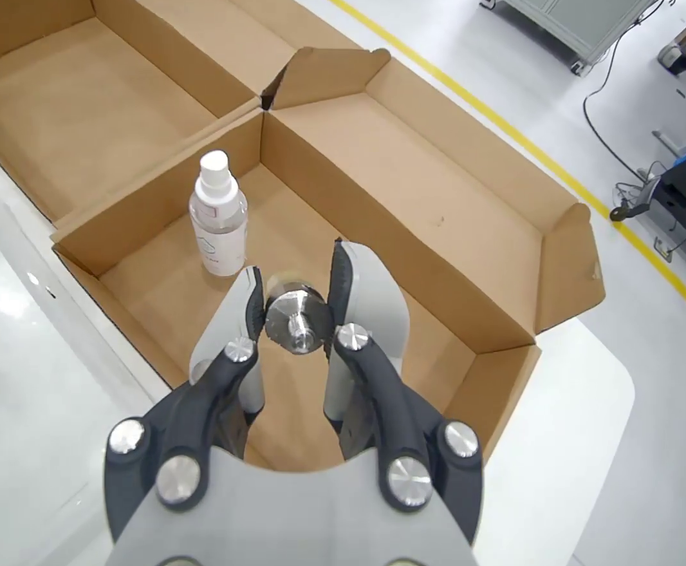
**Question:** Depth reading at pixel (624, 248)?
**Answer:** Close to 146.0 cm.

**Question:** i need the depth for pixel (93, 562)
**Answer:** Its depth is about 18.8 cm.

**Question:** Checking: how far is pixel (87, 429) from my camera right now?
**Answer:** Its depth is about 21.2 cm.

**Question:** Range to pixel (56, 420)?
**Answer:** I'd estimate 20.7 cm.

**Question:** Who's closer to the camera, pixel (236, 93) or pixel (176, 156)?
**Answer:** Pixel (176, 156) is nearer.

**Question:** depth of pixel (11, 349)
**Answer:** Depth: 21.0 cm.

